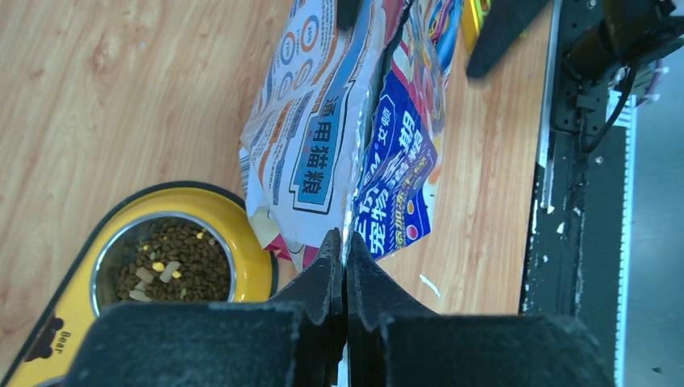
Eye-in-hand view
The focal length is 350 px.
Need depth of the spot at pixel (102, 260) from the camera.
Maybe 0.341 m.
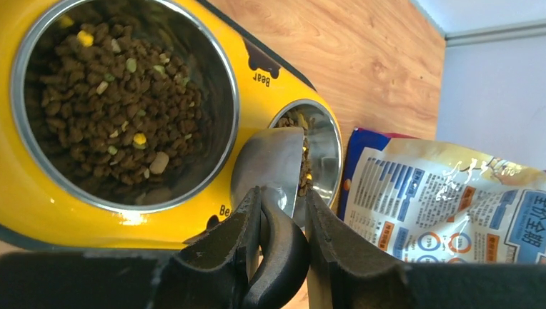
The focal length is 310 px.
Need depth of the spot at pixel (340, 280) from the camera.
Maybe 0.060 m.
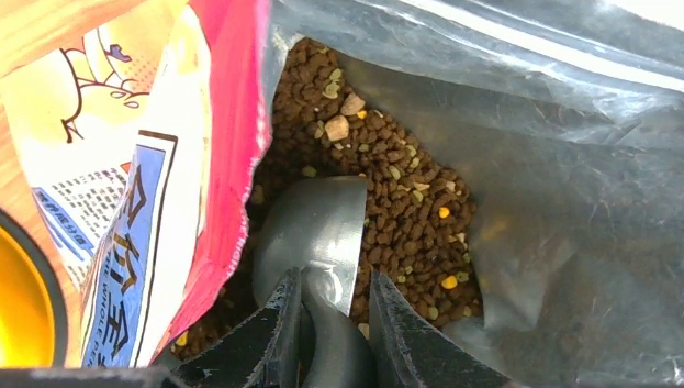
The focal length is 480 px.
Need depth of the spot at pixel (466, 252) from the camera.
Maybe 0.273 m.
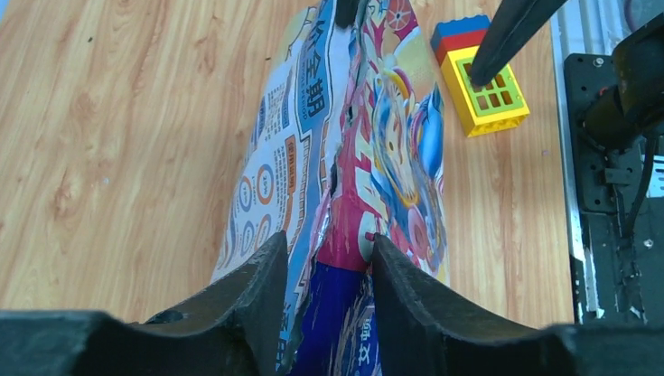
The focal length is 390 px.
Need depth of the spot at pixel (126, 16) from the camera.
Maybe 0.506 m.
